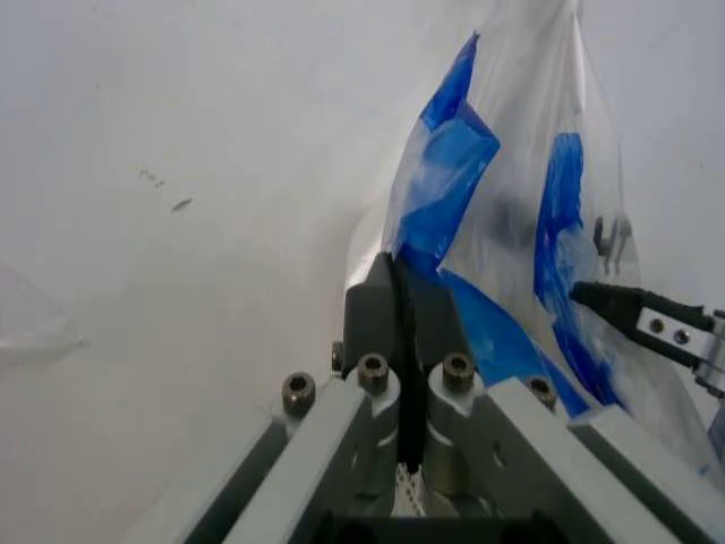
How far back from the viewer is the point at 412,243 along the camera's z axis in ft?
0.440

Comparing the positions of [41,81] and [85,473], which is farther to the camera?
[85,473]

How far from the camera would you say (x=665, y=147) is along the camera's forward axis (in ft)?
1.150

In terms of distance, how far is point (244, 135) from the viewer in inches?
9.09

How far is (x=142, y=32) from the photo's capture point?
19.8 centimetres

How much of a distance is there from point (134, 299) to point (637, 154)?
0.434 meters

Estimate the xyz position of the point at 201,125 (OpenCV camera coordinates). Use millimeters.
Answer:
(-96, -68, 222)

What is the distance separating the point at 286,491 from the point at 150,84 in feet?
0.692

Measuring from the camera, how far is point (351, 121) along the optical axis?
0.249 meters

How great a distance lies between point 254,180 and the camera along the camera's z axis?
0.242 m

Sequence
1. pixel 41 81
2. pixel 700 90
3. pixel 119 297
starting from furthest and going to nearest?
pixel 700 90, pixel 119 297, pixel 41 81

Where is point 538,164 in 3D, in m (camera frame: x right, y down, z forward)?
(0.137, -0.063, 0.280)

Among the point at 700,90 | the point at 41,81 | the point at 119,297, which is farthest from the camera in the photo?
the point at 700,90

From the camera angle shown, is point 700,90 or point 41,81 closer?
point 41,81

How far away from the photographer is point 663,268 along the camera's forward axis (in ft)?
1.364

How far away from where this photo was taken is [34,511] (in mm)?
273

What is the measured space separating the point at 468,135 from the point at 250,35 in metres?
0.145

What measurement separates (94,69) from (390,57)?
0.172 metres

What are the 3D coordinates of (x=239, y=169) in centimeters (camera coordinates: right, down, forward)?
(-7.8, -5.1, 23.7)

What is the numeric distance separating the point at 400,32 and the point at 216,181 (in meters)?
0.140

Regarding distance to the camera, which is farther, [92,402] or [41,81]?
[92,402]

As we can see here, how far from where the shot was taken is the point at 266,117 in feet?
0.760

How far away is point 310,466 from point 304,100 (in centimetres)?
20.5
